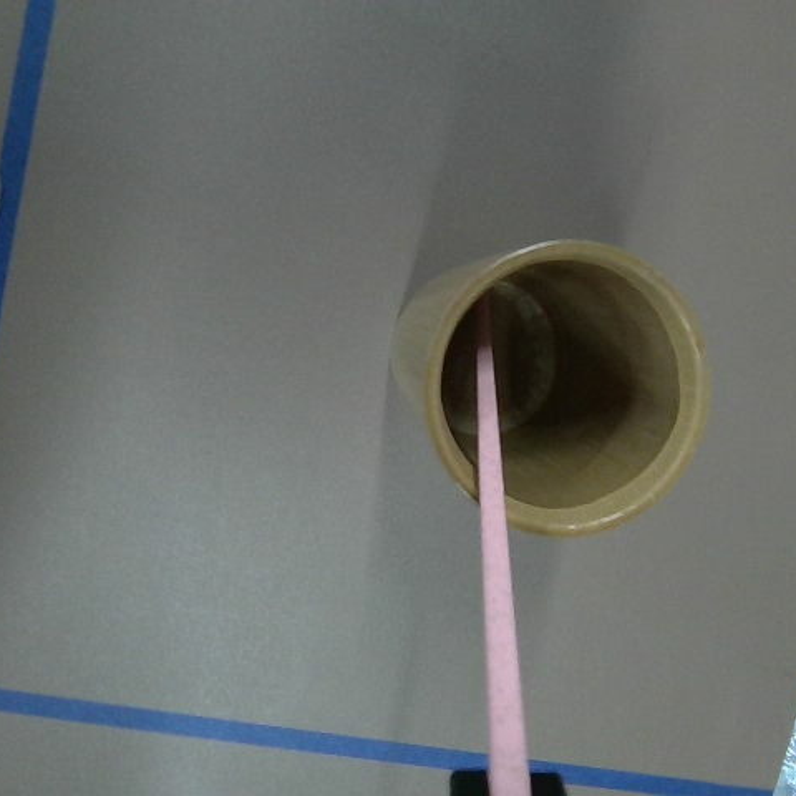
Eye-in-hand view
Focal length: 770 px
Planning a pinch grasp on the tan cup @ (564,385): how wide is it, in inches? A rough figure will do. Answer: I'd say 3 inches.
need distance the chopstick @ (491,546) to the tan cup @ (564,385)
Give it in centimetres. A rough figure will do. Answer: Around 15 centimetres.
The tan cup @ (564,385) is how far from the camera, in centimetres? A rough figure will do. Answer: 31 centimetres, roughly.
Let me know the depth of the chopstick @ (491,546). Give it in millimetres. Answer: 176 millimetres from the camera.
